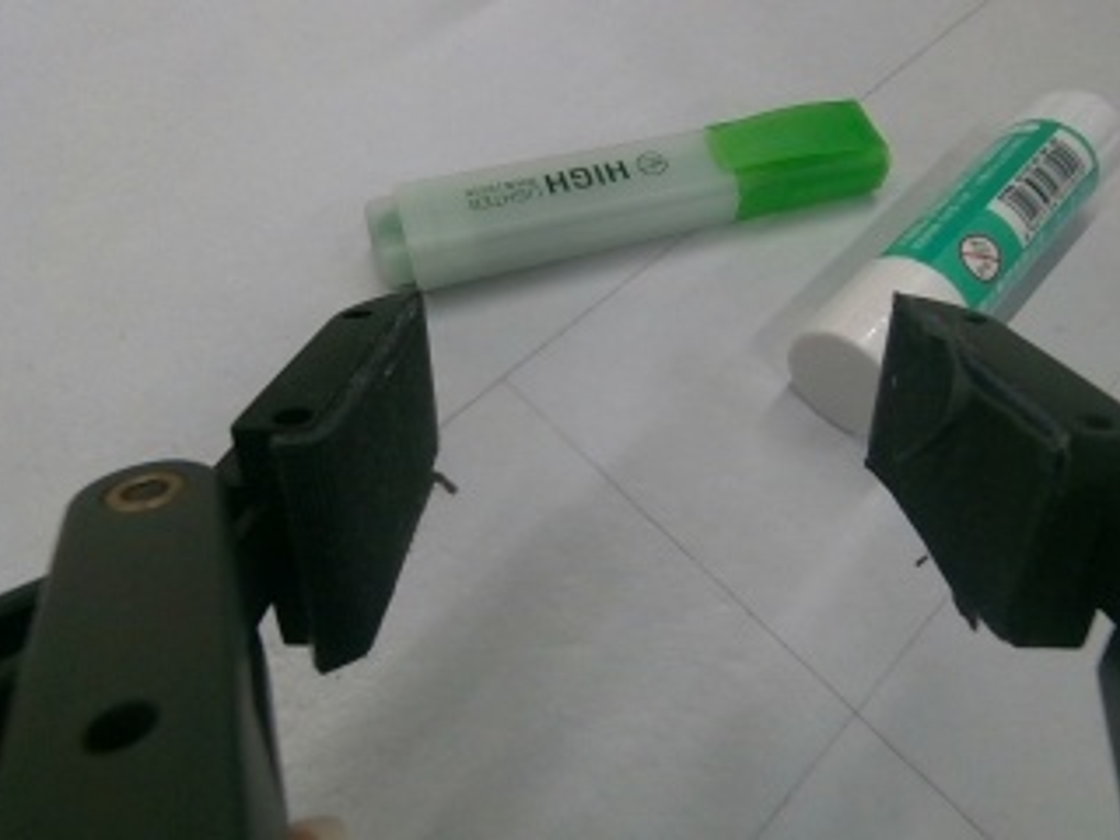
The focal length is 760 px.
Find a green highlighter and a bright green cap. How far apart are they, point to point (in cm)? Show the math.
Green highlighter: pixel (467, 225), depth ≈ 16.1 cm
Bright green cap: pixel (803, 152), depth ≈ 17.4 cm
Difference across the image ≈ 7.7 cm
Depth difference = 17.4 - 16.1 = 1.3 cm
Straight-line distance = √(difference across the image² + depth difference²) = √(7.7² + 1.3²) = 7.8 cm
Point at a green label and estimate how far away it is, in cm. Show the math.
Pixel: (988, 225)
Edge pixels: (962, 175), (1043, 248)
Apparent span = √((1043 - 962)² + (248 - 175)²) = 109 px
Physical span ≈ 2.2 cm
Distance from the camera = focal length · physical span / apparent span = 760 · 2.2 / 109 = 15.3 cm
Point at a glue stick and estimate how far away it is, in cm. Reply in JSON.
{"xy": [957, 260], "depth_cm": 14.6}
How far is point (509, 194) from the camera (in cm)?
16.5
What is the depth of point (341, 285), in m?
0.170
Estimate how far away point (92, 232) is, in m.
0.175
